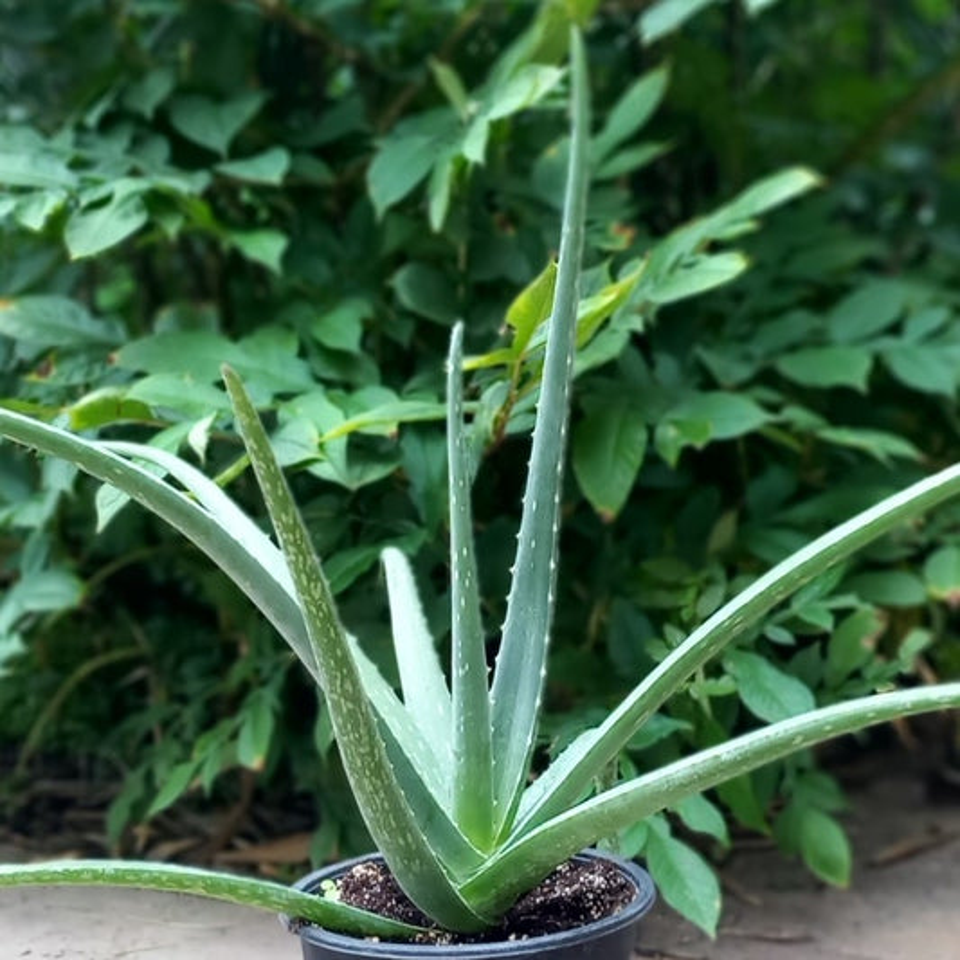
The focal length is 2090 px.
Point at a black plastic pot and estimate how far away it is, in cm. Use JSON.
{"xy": [541, 948], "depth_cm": 90.2}
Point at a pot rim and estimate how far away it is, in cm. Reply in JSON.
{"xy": [480, 948], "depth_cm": 89.8}
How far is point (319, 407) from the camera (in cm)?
125.8
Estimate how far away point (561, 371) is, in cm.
99.9
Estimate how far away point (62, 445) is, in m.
0.881
